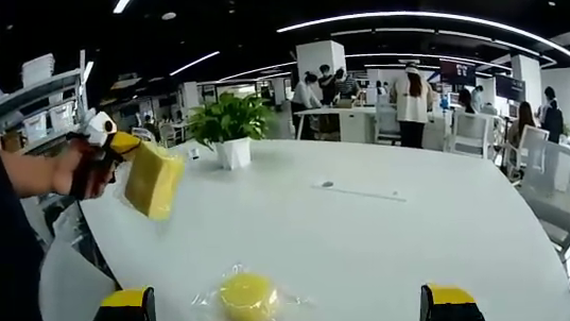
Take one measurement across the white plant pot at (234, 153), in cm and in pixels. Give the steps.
True span ~ 14.3 cm
Edges: (217, 157), (250, 151)
Span in pixels = sqrt((250 - 217)**2 + (157 - 151)**2) = 34 px
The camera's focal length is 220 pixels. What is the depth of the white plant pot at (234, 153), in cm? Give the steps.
Depth = focal length * true span / span in pixels = 220 * 14.3 / 34 = 92.5 cm
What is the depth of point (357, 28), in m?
3.927
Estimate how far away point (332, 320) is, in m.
0.265
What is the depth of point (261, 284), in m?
0.292
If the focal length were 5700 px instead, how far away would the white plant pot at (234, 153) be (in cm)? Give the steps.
Depth = focal length * true span / span in pixels = 5700 * 14.3 / 34 = 2397.4 cm
